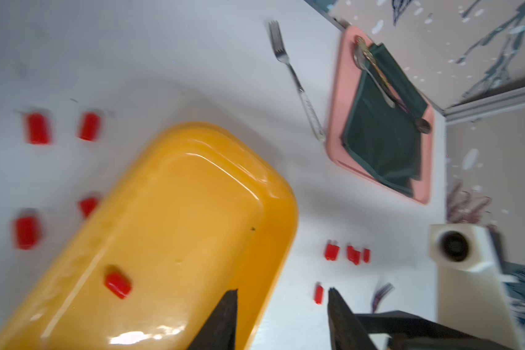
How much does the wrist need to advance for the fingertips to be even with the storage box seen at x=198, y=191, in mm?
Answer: Around 146 millimeters to go.
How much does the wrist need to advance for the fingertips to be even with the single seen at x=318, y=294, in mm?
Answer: Around 153 millimeters to go.
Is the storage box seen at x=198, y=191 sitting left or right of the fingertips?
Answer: Left, as far as I can tell.
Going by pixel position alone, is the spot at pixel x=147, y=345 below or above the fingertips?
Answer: In the shot, the spot at pixel x=147, y=345 is below the fingertips.
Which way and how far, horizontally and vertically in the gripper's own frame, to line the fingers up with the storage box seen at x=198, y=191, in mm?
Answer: It's 96 millimeters to the left and 30 millimeters down in the gripper's frame.
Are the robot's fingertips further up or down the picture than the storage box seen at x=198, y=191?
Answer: In the picture, the robot's fingertips appear further down.
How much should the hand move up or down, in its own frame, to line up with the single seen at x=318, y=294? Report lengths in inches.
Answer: The gripper's vertical error to the single seen at x=318, y=294, expressed in its own frame, is 8.2 inches down.
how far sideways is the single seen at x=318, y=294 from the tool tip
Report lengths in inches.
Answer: Probably 2.2 inches to the right.
